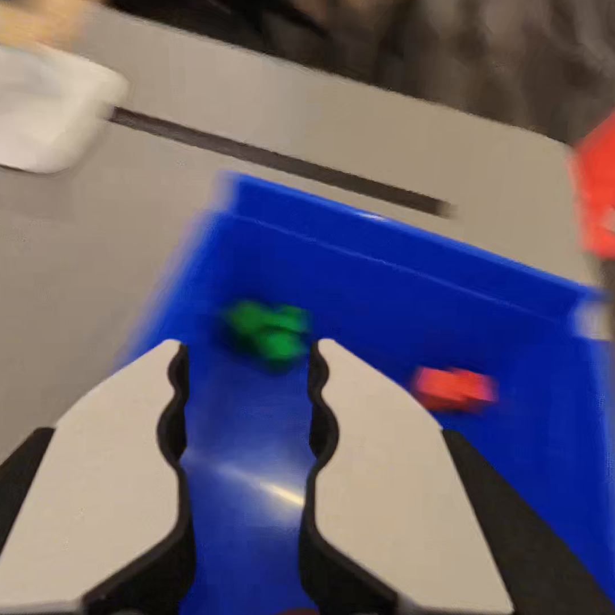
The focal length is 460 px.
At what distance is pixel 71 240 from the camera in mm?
344

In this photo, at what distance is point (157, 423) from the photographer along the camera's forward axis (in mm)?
88

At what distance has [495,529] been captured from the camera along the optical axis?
7.2 cm

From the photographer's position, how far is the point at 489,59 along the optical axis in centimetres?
240.1

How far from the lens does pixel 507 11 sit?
275.9 cm

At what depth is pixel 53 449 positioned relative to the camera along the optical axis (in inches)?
3.05

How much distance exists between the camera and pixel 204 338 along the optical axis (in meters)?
0.299

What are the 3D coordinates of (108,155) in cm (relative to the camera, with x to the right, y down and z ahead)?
(-17.9, -12.8, 40.8)

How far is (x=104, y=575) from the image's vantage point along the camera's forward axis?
5.6 centimetres

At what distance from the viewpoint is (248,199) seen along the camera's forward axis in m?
0.278
